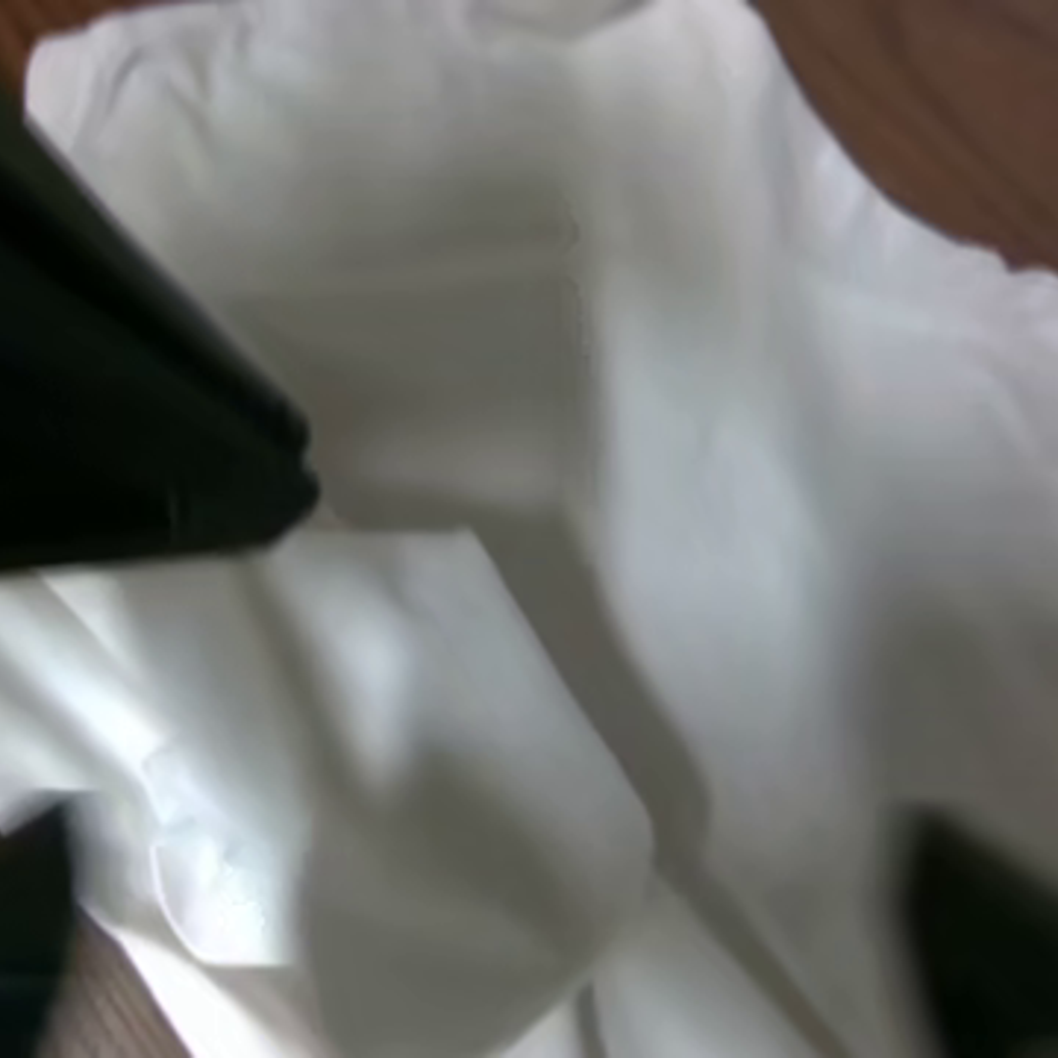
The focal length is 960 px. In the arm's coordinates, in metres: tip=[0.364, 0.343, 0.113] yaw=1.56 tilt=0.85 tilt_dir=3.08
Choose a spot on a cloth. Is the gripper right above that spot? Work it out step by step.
Cloth: at (783, 562)
Where the gripper would land: (460, 915)
Gap right in the image ≈ 0.080 m
Gap up in the image ≈ 0.083 m
Image right, in the arm's axes = (cos(yaw), sin(yaw)) = (cos(1.56), sin(1.56)) = (0.011, 1.000)
Image up, in the arm's axes = (-sin(yaw), cos(yaw)) = (-1.000, 0.011)
Move = gap right × image right + gap up × image up = 0.080 × (0.011, 1.000) + 0.083 × (-1.000, 0.011) = (-0.082, 0.081) m
New position = tip + move = (0.364, 0.343) + (-0.082, 0.081) = (0.282, 0.424) m
Length of the move = √((-0.082)² + 0.081²) = 0.115 m
Lined up (within 0.02 m)? 0.115 ≥ 0.02, so no
